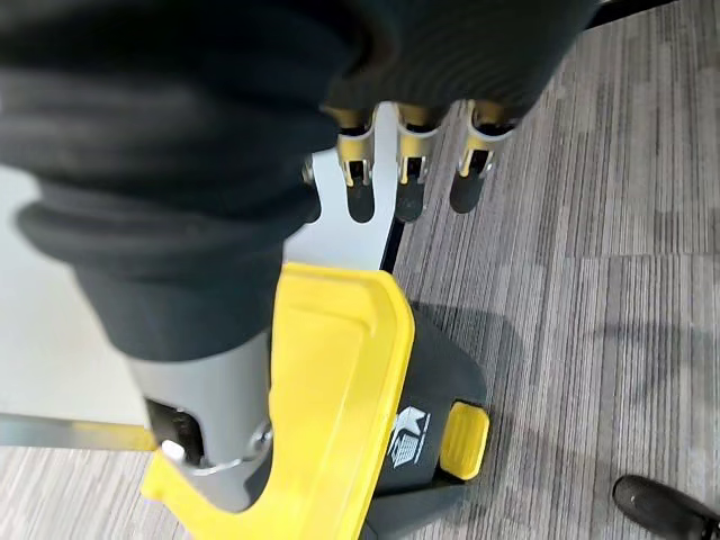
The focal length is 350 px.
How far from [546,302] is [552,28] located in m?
0.664

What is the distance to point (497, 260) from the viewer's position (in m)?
0.704

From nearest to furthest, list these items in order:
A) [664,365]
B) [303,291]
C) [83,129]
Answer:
[83,129], [303,291], [664,365]

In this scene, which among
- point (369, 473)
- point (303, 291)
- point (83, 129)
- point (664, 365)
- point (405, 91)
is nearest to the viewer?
point (83, 129)

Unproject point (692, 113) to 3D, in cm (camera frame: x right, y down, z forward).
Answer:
(60.3, -30.3, 60.1)

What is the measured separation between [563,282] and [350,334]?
1.561ft

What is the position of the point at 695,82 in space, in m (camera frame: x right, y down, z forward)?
(0.625, -0.365, 0.613)

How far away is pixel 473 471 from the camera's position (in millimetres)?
561

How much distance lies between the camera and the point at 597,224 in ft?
2.054

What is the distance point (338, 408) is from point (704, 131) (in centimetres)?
76.4

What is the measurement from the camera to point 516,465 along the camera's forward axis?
0.562 metres

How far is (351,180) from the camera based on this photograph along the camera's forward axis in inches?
6.64

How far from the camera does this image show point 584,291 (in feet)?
1.968

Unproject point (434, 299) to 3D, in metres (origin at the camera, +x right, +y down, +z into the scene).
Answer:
(0.191, 0.027, 0.751)

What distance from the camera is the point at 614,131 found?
2.188ft

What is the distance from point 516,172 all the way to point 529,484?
593 millimetres

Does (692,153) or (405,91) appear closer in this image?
(405,91)

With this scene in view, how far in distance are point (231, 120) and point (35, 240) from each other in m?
0.031

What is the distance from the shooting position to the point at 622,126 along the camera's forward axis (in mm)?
662

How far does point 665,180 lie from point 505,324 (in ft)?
1.160

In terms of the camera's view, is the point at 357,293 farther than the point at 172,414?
Yes

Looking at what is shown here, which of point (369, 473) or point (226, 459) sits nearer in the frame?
point (226, 459)

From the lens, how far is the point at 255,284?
60mm
